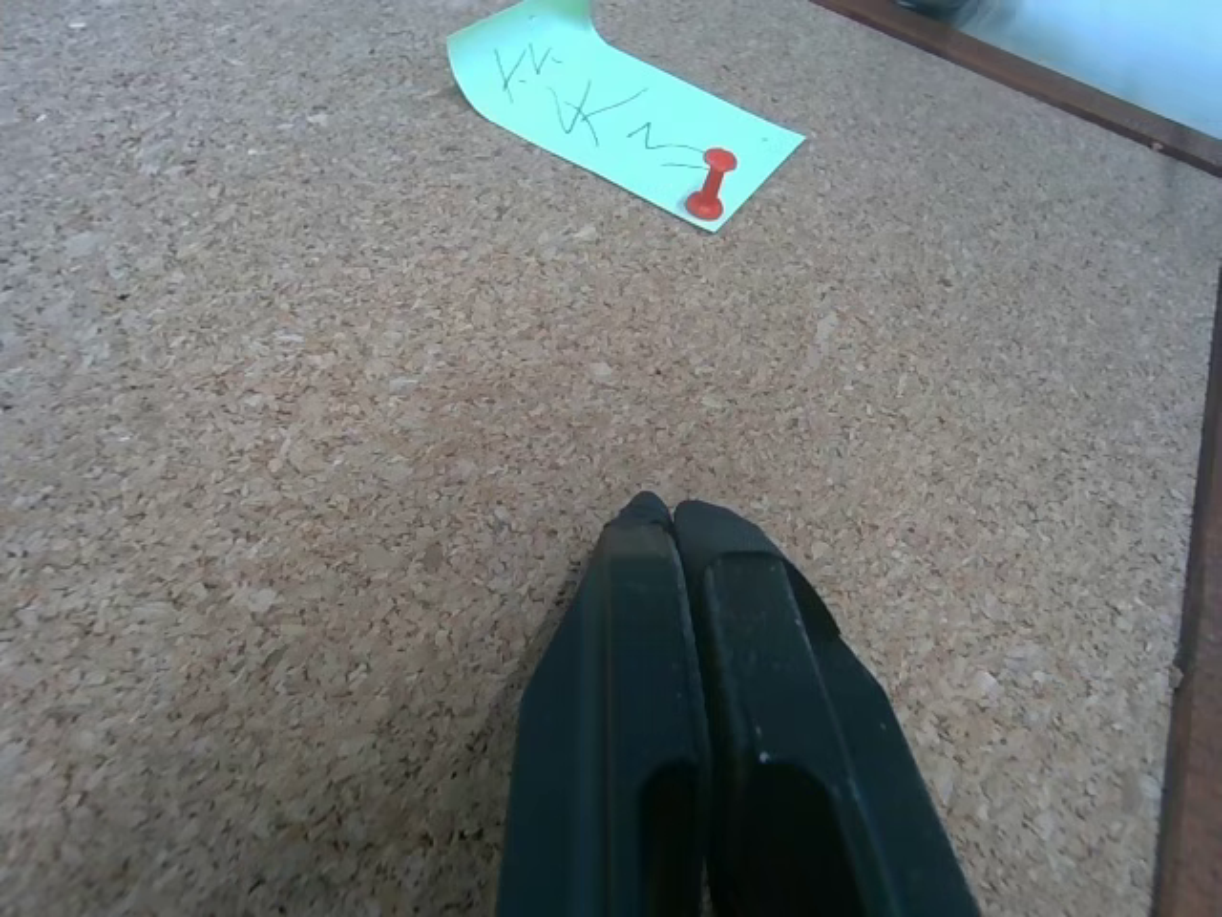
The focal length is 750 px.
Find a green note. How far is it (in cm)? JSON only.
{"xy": [615, 111], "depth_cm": 17.4}
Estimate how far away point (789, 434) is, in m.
0.124
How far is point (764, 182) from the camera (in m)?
0.167
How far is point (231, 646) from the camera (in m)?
0.088
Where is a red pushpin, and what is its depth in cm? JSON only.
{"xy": [709, 186], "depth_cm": 15.2}
